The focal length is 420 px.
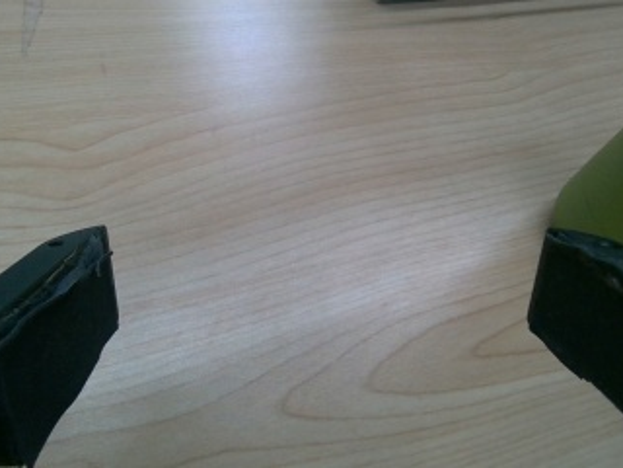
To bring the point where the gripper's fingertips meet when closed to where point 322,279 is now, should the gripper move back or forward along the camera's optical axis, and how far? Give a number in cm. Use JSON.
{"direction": "forward", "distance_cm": 4.1}

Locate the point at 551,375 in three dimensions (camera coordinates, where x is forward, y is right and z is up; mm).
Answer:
(149, 81, -48)

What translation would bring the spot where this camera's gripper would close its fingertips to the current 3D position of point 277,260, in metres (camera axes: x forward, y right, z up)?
(0.042, -0.013, -0.002)

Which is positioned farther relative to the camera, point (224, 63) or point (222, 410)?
point (224, 63)

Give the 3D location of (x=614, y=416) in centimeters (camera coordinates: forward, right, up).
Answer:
(14.5, 9.8, -6.0)

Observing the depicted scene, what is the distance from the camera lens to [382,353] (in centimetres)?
14.4

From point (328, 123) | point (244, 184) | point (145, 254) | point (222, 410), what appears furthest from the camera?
point (328, 123)

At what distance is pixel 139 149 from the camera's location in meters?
0.17

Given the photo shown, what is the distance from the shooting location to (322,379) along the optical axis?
0.14m

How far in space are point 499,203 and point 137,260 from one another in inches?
5.89

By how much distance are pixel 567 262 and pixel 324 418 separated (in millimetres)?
83

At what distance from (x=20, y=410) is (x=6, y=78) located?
186 millimetres

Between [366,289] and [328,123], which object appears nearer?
[366,289]

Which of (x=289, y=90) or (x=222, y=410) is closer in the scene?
(x=222, y=410)

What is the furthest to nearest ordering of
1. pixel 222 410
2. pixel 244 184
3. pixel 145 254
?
pixel 244 184, pixel 145 254, pixel 222 410

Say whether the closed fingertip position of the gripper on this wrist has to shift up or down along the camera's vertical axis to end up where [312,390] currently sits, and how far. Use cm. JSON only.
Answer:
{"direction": "down", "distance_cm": 4.2}

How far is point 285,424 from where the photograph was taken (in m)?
0.13

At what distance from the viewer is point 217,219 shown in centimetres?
16.1

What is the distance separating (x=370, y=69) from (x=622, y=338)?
7.23 inches

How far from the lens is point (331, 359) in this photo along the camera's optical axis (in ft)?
0.46

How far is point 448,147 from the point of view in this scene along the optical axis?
0.659 feet

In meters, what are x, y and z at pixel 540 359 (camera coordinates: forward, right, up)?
(0.151, 0.078, -0.043)

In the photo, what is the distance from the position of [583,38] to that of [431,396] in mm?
248

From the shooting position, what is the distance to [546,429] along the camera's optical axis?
13.9cm

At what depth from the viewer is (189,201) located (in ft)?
0.54

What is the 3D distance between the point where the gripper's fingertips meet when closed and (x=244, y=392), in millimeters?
50

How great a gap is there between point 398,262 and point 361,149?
0.06 m
